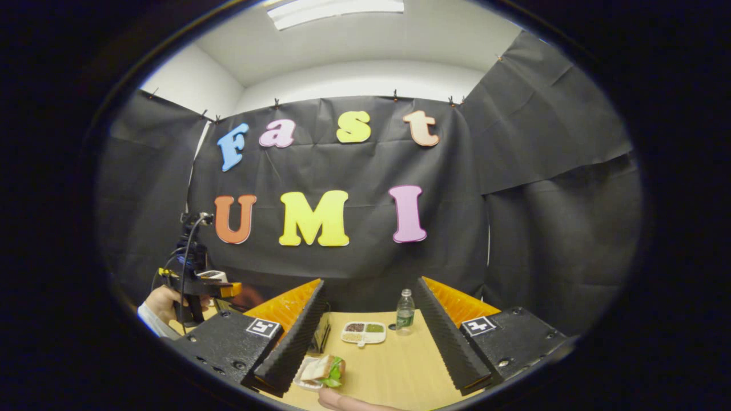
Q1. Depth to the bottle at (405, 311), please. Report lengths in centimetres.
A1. Around 52.5 cm.

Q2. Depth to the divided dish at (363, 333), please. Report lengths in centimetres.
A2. Around 53.5 cm.

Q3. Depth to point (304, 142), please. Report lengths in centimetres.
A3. Around 92.4 cm.

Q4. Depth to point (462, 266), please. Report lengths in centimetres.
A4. Around 79.1 cm.

